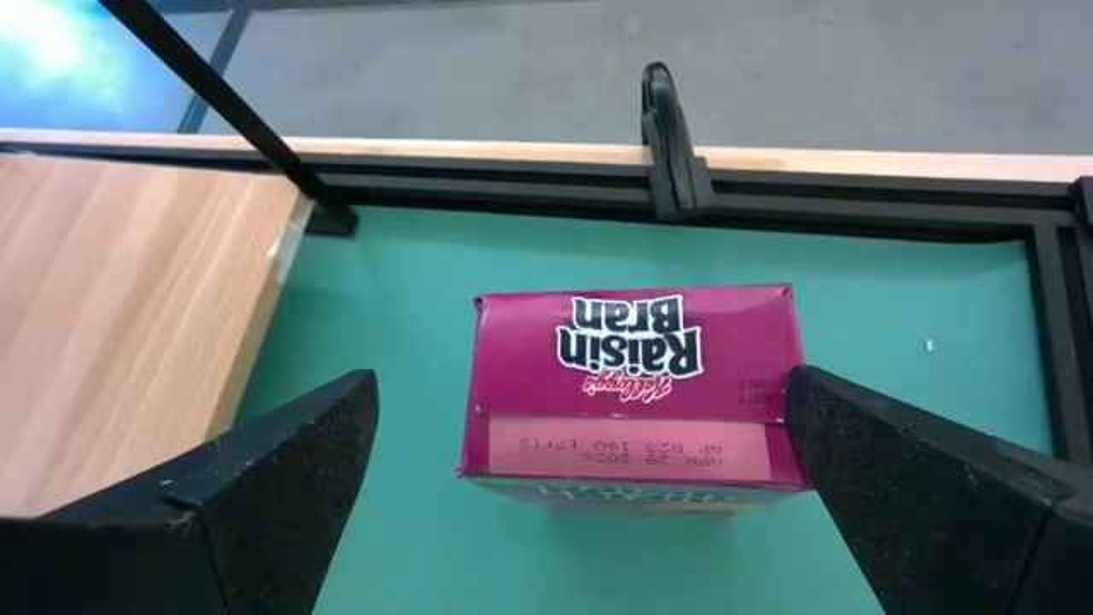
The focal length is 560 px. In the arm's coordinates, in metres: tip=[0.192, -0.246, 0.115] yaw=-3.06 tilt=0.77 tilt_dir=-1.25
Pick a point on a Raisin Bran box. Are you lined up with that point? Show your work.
Raisin Bran box: at (631, 388)
Spot straight below the gripper: (599, 402)
Error right in the picture ≈ 0.006 m
Error up in the picture ≈ 0.002 m
Picture right, in the arm's axes = (cos(yaw), sin(yaw)) = (cos(-3.06), sin(-3.06)) = (-0.997, -0.082)
Picture up, in the arm's axes = (-sin(yaw), cos(yaw)) = (0.082, -0.997)
Move = error right · picture right + error up · picture up = 0.006 · (-0.997, -0.082) + 0.002 · (0.082, -0.997) = (-0.006, -0.002) m
New position = tip + move = (0.192, -0.246) + (-0.006, -0.002) = (0.186, -0.248) m
Distance to move = √((-0.006)² + (-0.002)²) = 0.006 m
Lined up (within 0.02 m)? 0.006 < 0.02, so yes
